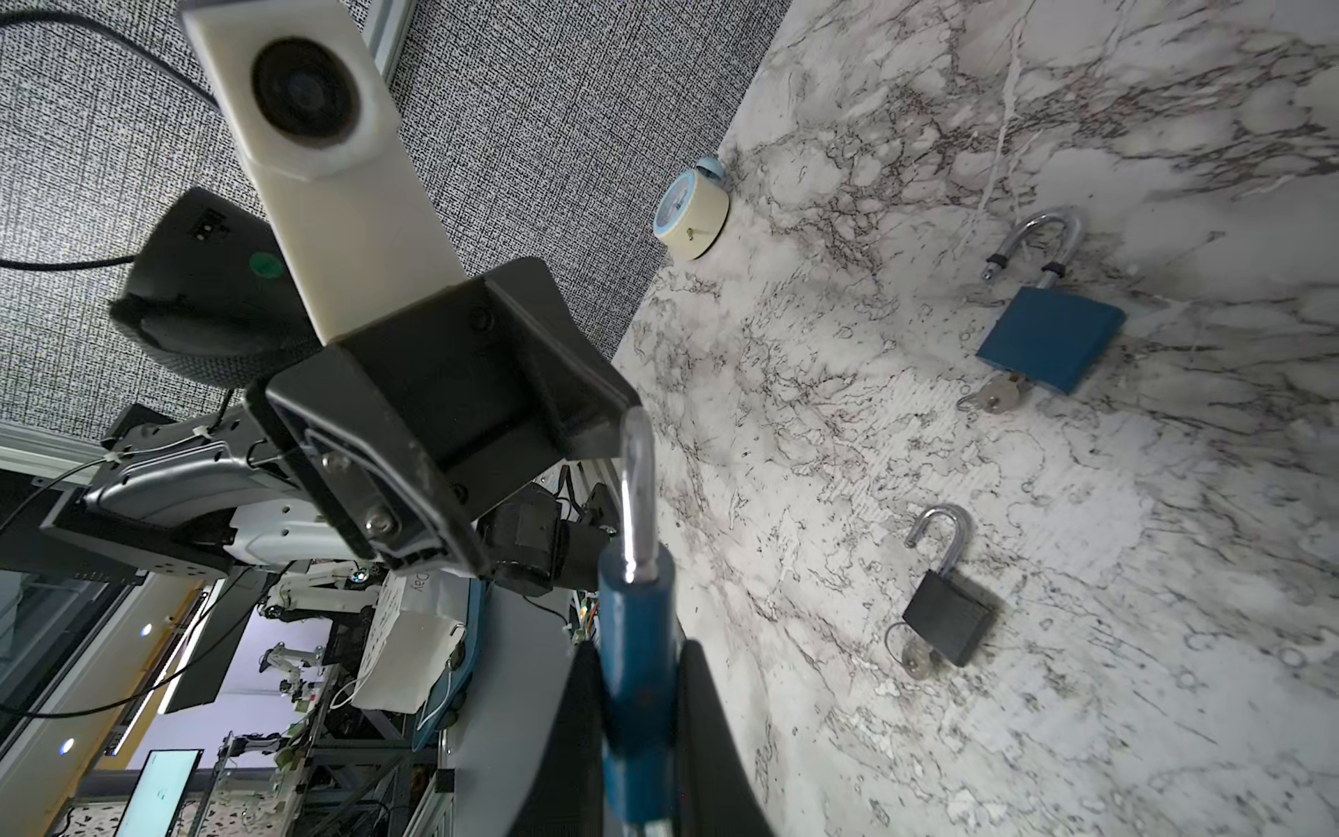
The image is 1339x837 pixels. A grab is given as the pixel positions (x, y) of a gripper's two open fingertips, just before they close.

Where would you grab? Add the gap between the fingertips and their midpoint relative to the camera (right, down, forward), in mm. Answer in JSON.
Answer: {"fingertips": [[974, 341], [1114, 391]], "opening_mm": 66, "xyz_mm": [190, -18, 230]}

